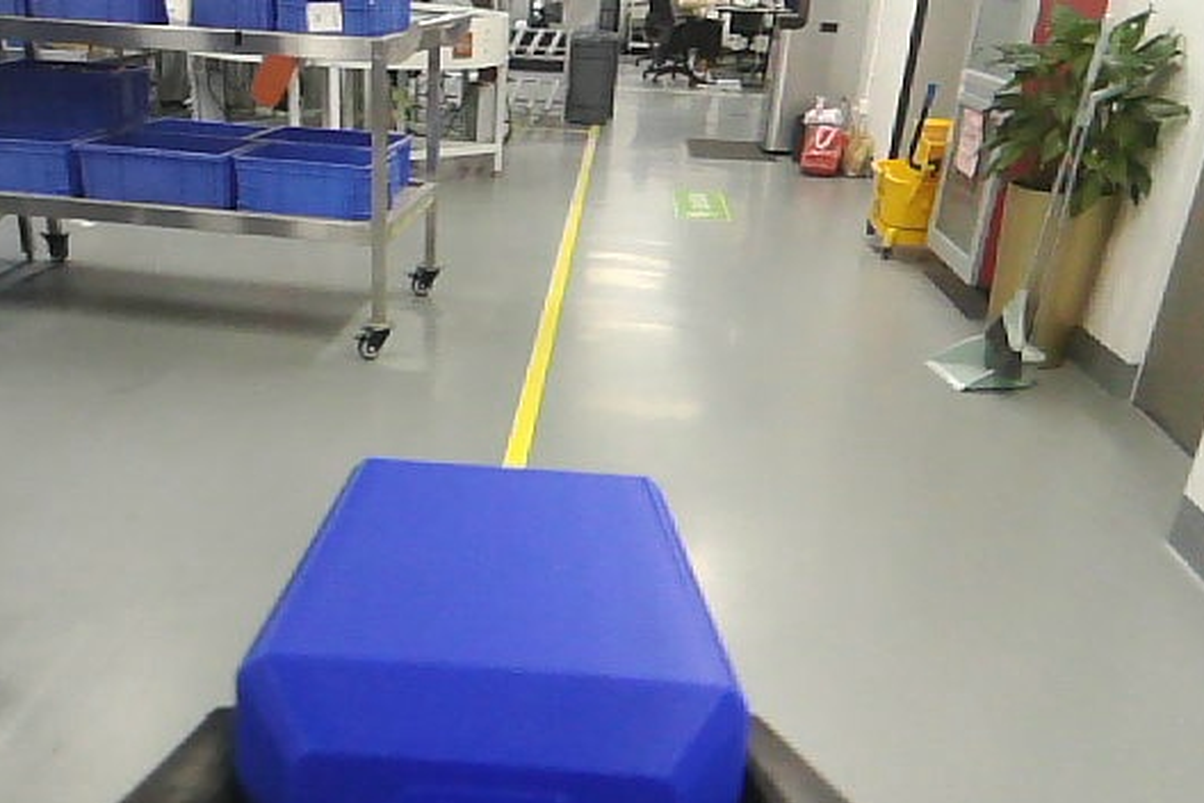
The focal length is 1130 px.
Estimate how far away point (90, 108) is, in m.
3.557
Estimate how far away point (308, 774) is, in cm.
9.2
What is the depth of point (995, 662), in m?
2.039
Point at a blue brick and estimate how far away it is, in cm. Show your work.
Position in the image: (486, 619)
Endpoints: (236, 776), (744, 776)
Apparent size = 744 - 236 = 508 px
Physical size ~ 4.5 cm
Distance = focal length * physical size / apparent size = 1130 * 4.5 / 508 = 10.0 cm
